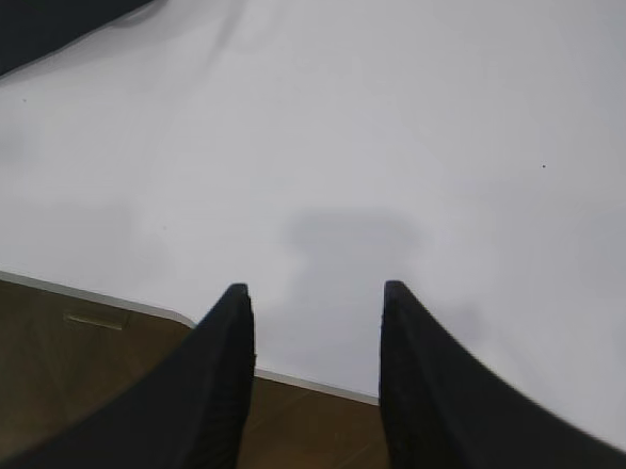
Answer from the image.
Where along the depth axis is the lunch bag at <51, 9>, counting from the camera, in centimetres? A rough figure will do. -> It's about 48 cm away.
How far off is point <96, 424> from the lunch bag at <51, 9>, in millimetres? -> I get 517 mm.
